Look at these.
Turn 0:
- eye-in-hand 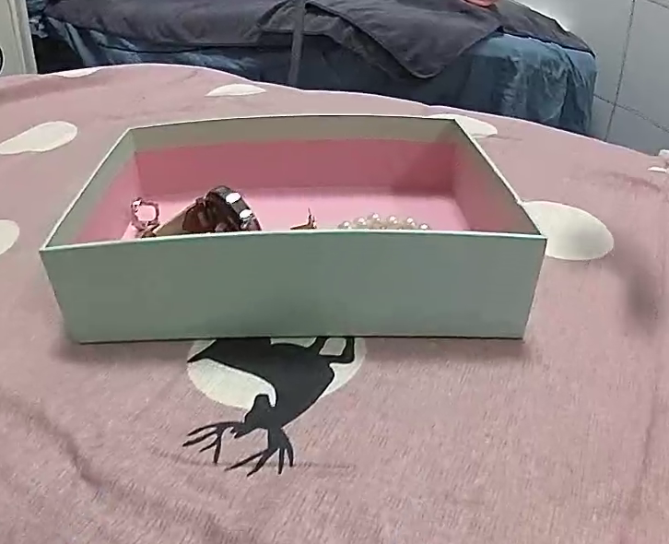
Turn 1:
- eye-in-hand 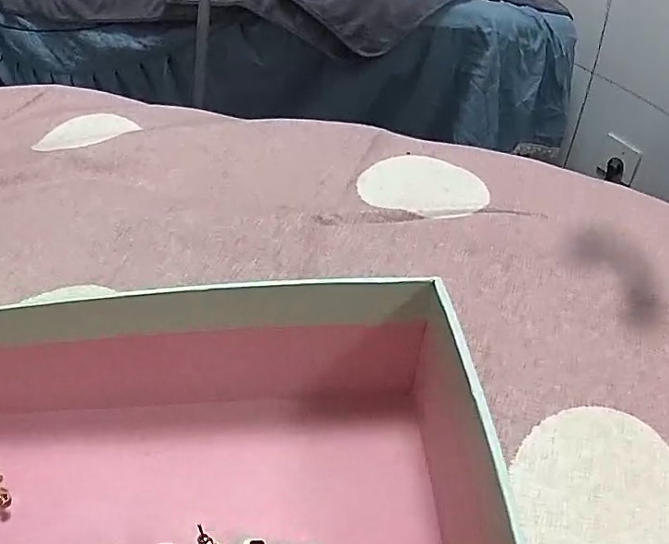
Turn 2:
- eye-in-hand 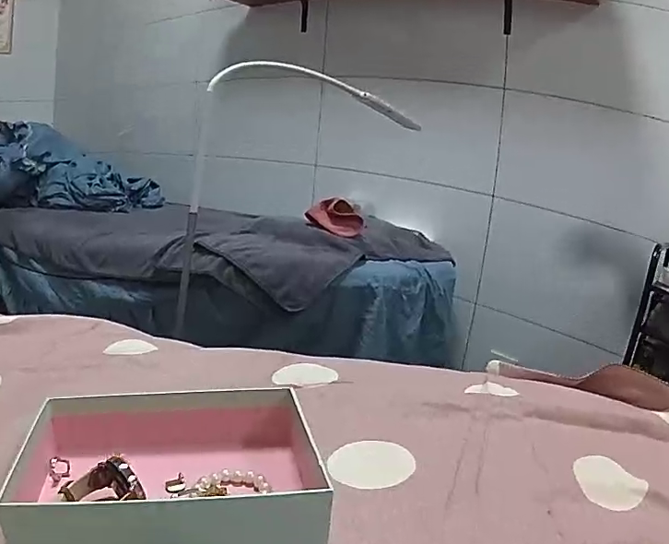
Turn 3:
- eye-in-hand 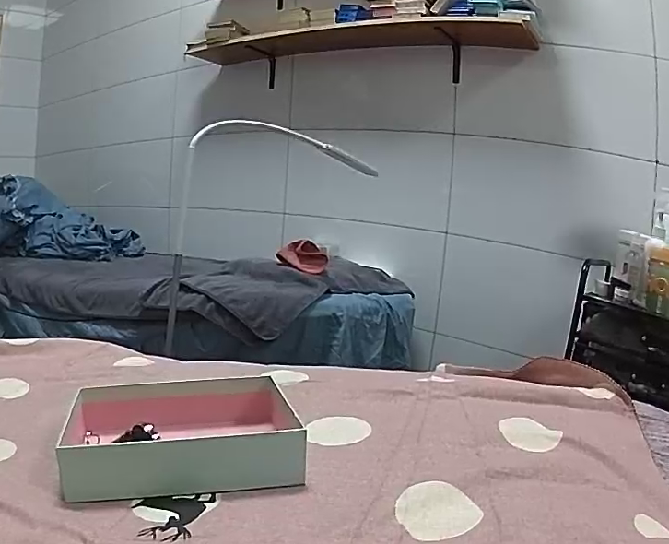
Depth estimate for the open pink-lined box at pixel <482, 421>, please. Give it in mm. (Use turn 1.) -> 117 mm
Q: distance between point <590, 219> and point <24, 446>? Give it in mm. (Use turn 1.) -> 280 mm
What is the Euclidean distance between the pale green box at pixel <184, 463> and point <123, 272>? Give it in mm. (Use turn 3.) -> 1319 mm
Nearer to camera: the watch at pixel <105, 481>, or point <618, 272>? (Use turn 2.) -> the watch at pixel <105, 481>
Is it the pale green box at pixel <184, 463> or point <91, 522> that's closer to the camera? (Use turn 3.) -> point <91, 522>
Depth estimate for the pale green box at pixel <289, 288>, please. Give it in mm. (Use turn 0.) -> 217 mm
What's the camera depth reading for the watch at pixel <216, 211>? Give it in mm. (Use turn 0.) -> 269 mm
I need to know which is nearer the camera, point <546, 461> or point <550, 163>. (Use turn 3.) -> point <546, 461>
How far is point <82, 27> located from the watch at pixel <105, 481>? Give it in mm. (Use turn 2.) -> 2817 mm
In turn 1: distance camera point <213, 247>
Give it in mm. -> 237 mm
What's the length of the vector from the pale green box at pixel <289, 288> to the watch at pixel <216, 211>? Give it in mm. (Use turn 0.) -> 74 mm
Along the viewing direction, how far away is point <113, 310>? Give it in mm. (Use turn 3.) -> 1340 mm
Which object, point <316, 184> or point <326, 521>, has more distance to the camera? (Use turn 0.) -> point <316, 184>
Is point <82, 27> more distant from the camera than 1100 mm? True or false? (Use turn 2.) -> true
